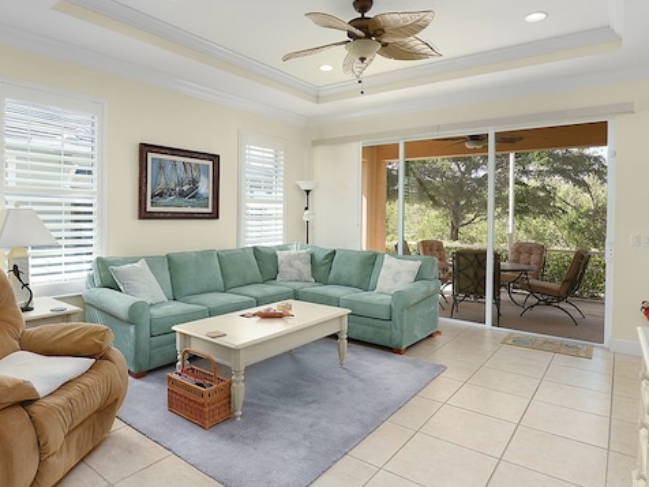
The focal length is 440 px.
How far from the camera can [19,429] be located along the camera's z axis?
5.80 ft

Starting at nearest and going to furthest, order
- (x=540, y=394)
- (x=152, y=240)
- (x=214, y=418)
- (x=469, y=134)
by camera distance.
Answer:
(x=214, y=418) < (x=540, y=394) < (x=152, y=240) < (x=469, y=134)

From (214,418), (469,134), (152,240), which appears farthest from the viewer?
(469,134)

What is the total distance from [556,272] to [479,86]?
7.21ft

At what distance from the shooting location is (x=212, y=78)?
460cm

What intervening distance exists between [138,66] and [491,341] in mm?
4551

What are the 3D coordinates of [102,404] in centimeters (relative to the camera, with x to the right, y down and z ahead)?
(-120, 87, 232)

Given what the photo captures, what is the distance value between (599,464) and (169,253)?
12.9ft

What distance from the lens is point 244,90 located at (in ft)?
16.6

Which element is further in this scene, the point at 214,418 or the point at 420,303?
the point at 420,303

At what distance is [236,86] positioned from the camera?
4.91 metres

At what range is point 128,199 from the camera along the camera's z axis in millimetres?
4257

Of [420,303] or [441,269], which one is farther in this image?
[441,269]

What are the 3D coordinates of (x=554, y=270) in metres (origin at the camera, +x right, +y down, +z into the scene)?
(2.49, 0.30, 5.09)

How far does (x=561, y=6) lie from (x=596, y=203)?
2.12 m

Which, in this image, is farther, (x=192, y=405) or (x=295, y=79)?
(x=295, y=79)

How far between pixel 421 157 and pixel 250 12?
3073mm

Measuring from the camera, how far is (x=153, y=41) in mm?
3679

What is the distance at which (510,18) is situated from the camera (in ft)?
12.1

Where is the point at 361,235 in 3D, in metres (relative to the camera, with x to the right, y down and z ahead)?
(0.51, -0.12, 6.34)

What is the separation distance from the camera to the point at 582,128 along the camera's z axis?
15.8ft

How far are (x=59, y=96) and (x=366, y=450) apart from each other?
12.0 ft

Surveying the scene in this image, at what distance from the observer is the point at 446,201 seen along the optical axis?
5.69 m
